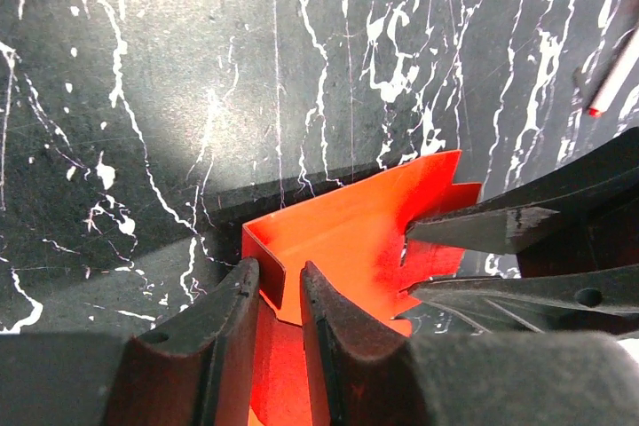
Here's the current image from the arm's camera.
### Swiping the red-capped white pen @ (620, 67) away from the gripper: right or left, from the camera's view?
Right.

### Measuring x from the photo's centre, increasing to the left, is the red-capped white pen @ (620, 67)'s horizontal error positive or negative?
Negative.

